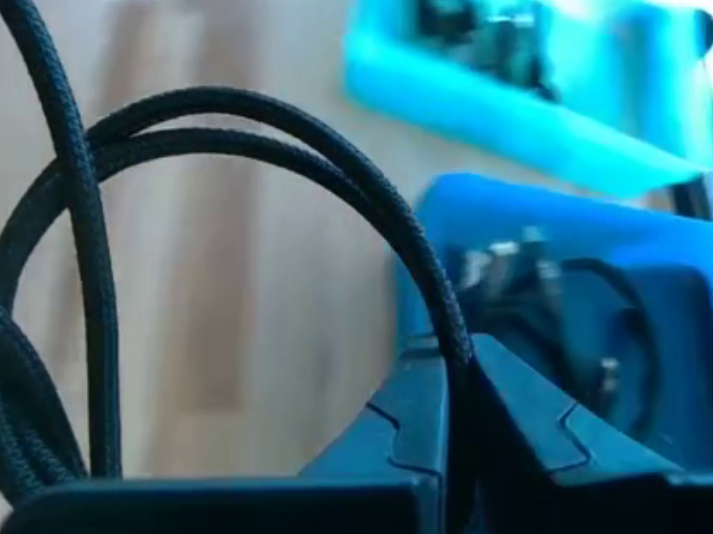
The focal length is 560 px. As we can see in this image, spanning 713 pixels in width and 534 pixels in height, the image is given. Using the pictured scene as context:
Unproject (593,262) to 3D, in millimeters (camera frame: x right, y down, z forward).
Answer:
(158, -3, 356)

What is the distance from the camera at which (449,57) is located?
1.258 ft

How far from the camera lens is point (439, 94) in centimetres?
32.5

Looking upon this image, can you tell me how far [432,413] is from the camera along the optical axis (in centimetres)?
7.1

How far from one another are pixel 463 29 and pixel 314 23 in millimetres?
110

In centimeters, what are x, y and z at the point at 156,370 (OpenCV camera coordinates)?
(-9.3, 4.8, 27.0)

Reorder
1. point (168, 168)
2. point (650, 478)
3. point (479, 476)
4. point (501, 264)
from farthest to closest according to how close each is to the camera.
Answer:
point (501, 264) > point (168, 168) > point (479, 476) > point (650, 478)

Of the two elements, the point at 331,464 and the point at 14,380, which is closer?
the point at 331,464

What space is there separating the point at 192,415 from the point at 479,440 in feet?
0.69

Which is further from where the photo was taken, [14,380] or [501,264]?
[501,264]

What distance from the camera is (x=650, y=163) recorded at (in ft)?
1.14

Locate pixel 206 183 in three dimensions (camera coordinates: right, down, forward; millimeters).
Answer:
(-79, -45, 305)

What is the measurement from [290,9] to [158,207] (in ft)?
0.53

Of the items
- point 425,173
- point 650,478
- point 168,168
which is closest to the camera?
point 650,478

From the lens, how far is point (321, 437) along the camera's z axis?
0.28 meters

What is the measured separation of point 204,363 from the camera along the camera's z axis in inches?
10.92

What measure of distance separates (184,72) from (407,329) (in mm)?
191

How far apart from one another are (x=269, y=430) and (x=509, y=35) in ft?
1.05

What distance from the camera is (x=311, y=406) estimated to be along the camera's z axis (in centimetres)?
28.7

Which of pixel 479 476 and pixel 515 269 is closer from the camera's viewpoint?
pixel 479 476

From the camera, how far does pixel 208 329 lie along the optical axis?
28.3cm

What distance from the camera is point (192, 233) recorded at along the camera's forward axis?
295 mm

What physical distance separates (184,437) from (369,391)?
93 mm
